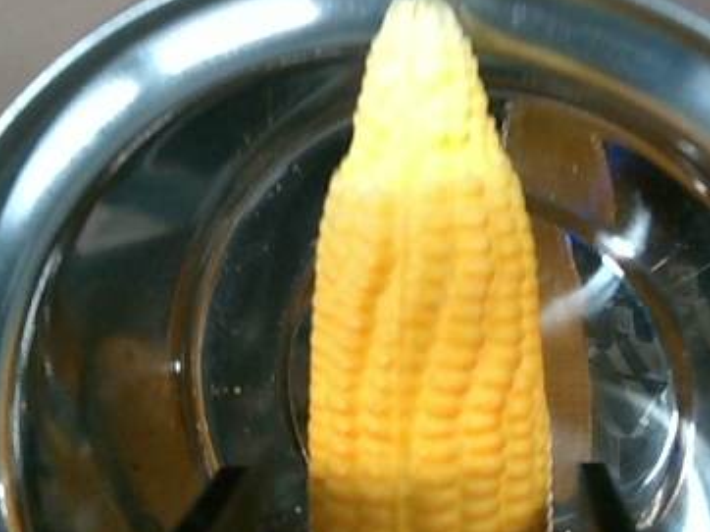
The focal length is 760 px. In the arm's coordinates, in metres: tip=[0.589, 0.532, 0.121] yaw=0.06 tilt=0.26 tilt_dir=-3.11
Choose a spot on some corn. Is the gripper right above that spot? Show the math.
Corn: at (430, 419)
Spot straight below the gripper: (417, 491)
Error right in the picture ≈ 0.009 m
Error up in the picture ≈ 0.023 m
Picture right, in the arm's axes = (cos(yaw), sin(yaw)) = (cos(0.06), sin(0.06)) = (0.998, 0.060)
Picture up, in the arm's axes = (-sin(yaw), cos(yaw)) = (-0.060, 0.998)
Move = error right × picture right + error up × picture up = 0.009 × (0.998, 0.060) + 0.023 × (-0.060, 0.998) = (0.008, 0.023) m
Goal = tip + move = (0.589, 0.532) + (0.008, 0.023) = (0.597, 0.555) m
Distance to move = √(0.008² + 0.023²) = 0.024 m
Lined up (within 0.02 m)? 0.024 ≥ 0.02, so no
